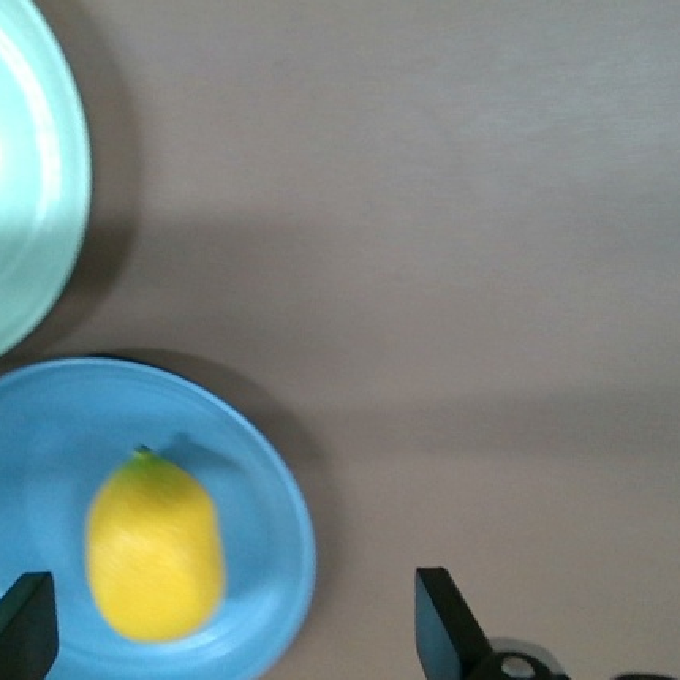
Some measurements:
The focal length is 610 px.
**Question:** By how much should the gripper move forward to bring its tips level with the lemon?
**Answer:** Around 0.097 metres.

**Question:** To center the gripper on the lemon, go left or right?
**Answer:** Left.

